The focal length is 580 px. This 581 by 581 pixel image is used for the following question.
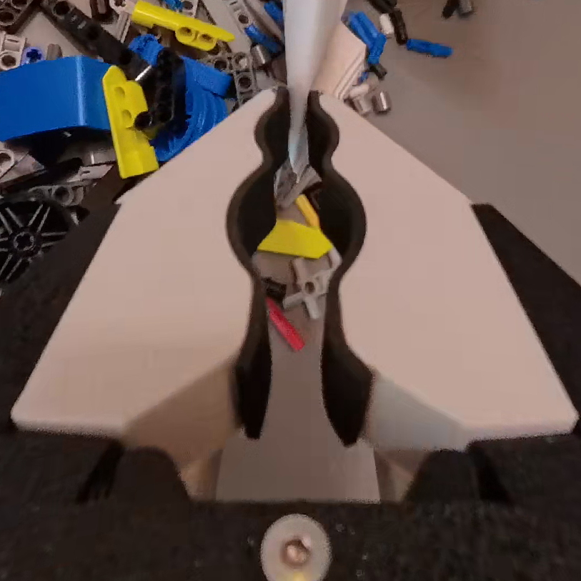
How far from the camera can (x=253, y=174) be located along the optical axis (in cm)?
10.1

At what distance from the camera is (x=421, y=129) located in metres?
0.258

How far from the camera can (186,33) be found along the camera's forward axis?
0.203 m

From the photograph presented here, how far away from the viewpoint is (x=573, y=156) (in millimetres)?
292

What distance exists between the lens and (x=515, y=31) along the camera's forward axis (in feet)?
0.919

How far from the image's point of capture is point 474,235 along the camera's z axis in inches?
3.57

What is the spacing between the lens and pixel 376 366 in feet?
0.243

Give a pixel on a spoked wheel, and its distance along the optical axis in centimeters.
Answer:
[19, 236], 18.0 centimeters

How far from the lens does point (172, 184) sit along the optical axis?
0.100m
